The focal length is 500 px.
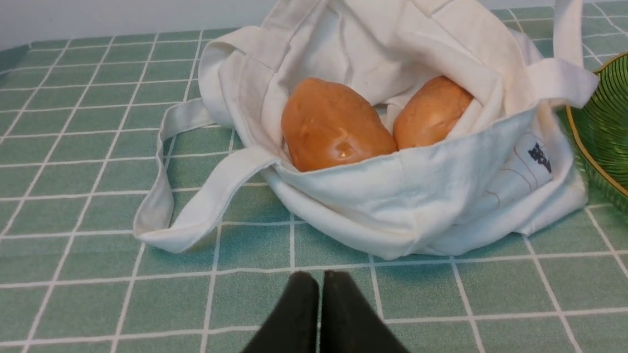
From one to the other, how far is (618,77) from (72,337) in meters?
0.412

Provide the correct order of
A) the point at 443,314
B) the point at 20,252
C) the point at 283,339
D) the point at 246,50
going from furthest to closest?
the point at 246,50
the point at 20,252
the point at 443,314
the point at 283,339

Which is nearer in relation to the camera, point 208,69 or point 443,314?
point 443,314

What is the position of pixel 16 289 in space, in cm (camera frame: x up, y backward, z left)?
(-6.6, -29.3, 17.3)

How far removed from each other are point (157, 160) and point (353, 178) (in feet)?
0.578

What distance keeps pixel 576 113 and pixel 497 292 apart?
15.6cm

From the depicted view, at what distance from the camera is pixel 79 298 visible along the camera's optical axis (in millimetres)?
286

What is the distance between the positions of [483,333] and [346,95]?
15.9 cm

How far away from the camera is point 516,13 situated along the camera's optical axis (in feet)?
1.753

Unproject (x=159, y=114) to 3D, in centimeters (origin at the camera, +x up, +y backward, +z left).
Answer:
(5.3, -42.7, 13.1)

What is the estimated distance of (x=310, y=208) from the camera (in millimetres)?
273

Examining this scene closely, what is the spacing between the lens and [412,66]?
364 mm

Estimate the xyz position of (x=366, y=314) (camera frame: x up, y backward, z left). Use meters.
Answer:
(-0.026, -0.094, -0.010)

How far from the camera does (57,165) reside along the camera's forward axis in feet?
1.248

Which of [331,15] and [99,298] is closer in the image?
[99,298]

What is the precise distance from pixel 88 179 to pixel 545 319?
31.1 cm

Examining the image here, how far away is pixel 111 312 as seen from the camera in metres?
0.278

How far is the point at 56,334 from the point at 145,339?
49 millimetres

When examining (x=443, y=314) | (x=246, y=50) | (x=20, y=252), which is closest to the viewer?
(x=443, y=314)

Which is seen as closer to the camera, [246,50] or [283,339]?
[283,339]

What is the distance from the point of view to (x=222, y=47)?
0.360 metres

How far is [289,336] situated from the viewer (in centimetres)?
8.5

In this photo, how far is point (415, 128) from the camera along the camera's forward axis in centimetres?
30.7
